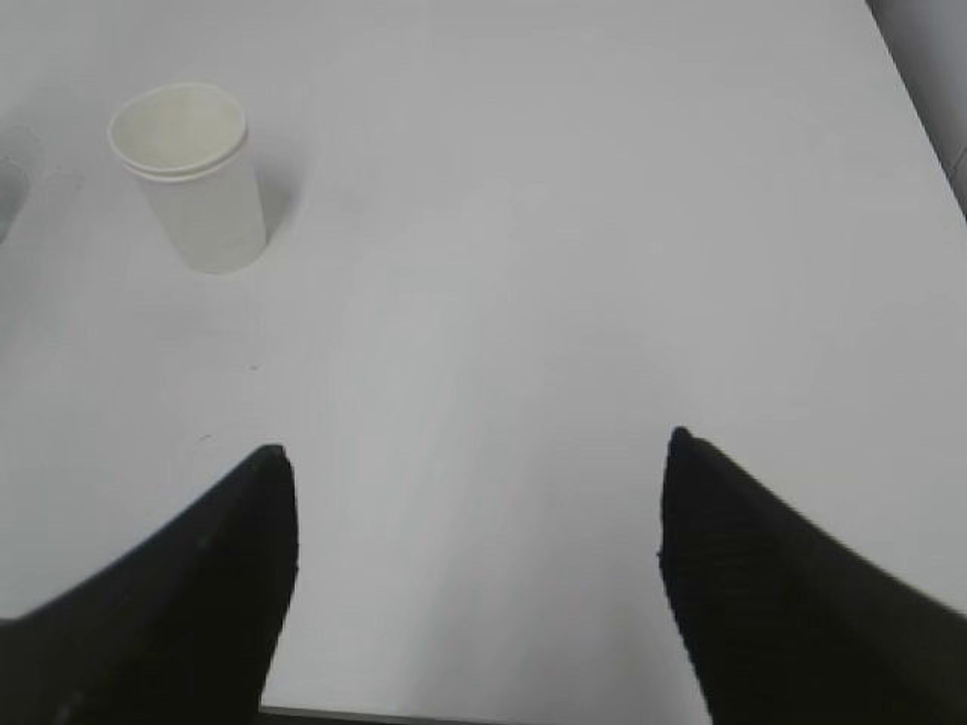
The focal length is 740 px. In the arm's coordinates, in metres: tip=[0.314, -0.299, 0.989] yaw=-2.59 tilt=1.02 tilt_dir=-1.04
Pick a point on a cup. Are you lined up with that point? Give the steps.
Cup: pixel (189, 172)
Going straight down, the gripper lands at: (459, 702)
Gap right in the picture ≈ -0.138 m
Gap up in the picture ≈ 0.238 m
Picture right, in the arm's axes = (cos(yaw), sin(yaw)) = (cos(-2.59), sin(-2.59)) = (-0.852, -0.524)
Picture up, in the arm's axes = (-sin(yaw), cos(yaw)) = (0.524, -0.852)
Move = gap right × picture right + gap up × picture up = -0.138 × (-0.852, -0.524) + 0.238 × (0.524, -0.852) = (0.242, -0.130) m
New position = tip + move = (0.314, -0.299) + (0.242, -0.130) = (0.556, -0.429) m
Distance to move = √(0.242² + (-0.130)²) = 0.275 m
Lined up (within 0.02 m)? 0.275 ≥ 0.02, so no
